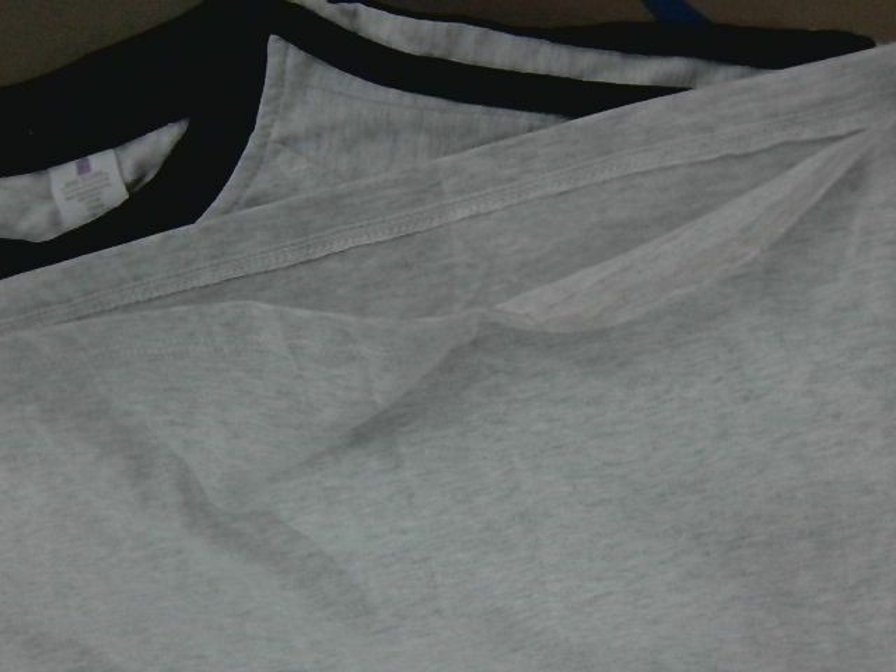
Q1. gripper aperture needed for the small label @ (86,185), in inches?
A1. Probably around 1.0 in.

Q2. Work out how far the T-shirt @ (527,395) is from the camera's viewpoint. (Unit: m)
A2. It's roughly 0.239 m from the lens.

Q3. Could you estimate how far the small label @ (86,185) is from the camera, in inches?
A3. Depth: 9.0 in.

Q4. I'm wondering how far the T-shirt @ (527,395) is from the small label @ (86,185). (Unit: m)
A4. 0.174 m or so.

